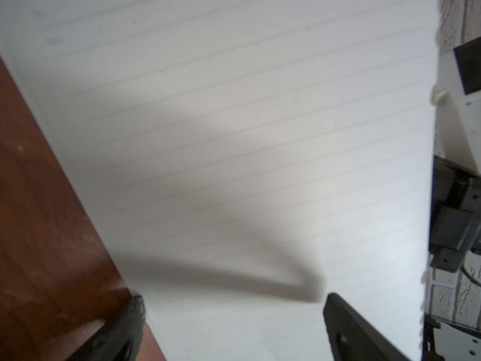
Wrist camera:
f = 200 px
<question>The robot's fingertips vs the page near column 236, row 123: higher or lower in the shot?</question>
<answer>lower</answer>
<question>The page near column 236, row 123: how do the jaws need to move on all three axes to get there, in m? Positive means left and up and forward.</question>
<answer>0.001, 0.074, 0.010</answer>
